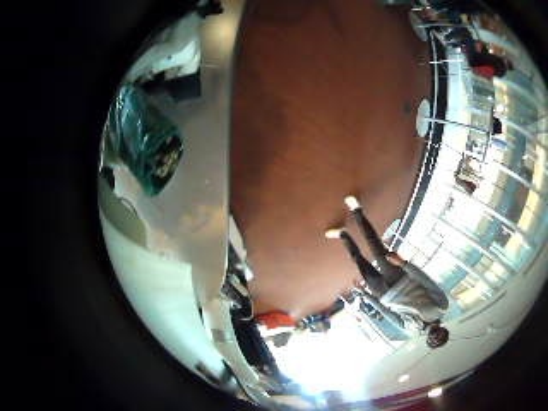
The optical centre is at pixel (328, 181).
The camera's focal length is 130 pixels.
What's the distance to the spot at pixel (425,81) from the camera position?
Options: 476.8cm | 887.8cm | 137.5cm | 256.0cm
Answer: 137.5cm
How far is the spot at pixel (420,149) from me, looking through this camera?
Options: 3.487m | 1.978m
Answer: 1.978m
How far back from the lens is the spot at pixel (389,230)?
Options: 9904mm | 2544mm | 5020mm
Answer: 2544mm
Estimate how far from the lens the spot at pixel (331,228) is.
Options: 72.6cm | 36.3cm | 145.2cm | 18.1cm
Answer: 145.2cm
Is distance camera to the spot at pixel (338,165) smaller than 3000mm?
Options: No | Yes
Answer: Yes
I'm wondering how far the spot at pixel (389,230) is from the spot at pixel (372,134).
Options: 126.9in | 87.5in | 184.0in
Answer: 87.5in
